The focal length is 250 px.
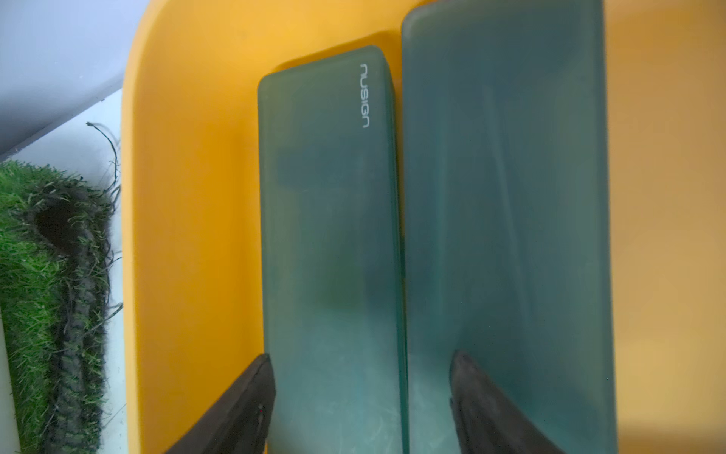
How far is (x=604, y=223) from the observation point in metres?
0.081

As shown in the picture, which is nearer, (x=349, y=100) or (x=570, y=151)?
(x=570, y=151)

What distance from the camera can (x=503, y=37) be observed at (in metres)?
0.095

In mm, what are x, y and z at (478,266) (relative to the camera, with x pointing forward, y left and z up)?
(92, -43, -15)

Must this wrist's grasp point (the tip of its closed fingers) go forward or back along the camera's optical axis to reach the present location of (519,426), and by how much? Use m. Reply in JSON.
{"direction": "back", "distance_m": 0.034}

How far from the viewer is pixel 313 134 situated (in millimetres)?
117

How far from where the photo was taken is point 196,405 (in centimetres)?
10.9

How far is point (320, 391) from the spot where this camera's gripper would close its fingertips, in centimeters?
2.7

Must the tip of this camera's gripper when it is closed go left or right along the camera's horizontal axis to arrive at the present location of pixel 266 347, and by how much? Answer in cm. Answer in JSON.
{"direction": "left", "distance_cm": 4.2}

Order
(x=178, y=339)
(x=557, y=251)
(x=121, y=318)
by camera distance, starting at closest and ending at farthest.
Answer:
(x=557, y=251) → (x=178, y=339) → (x=121, y=318)

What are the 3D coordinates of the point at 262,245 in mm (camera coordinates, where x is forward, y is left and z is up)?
(120, 45, -10)

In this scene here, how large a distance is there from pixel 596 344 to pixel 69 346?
13.30 inches

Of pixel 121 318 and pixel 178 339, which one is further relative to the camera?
pixel 121 318

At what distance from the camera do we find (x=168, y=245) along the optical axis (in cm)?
10.6

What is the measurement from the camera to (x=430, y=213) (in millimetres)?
99

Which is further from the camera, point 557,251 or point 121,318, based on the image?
point 121,318

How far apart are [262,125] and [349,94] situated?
0.147 ft

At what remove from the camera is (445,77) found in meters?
0.101

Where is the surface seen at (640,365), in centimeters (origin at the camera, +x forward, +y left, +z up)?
(10.4, -11.5, -5.5)

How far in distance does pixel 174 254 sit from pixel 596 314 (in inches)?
6.15

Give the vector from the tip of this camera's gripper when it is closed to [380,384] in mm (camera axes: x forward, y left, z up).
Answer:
(6, -8, -10)

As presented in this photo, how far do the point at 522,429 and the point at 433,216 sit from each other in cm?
6.2

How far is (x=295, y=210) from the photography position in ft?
0.379

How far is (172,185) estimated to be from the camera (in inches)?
4.29

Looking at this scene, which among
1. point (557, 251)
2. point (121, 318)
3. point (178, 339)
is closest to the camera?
point (557, 251)

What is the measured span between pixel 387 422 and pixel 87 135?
321 millimetres

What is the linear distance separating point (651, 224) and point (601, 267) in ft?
0.165
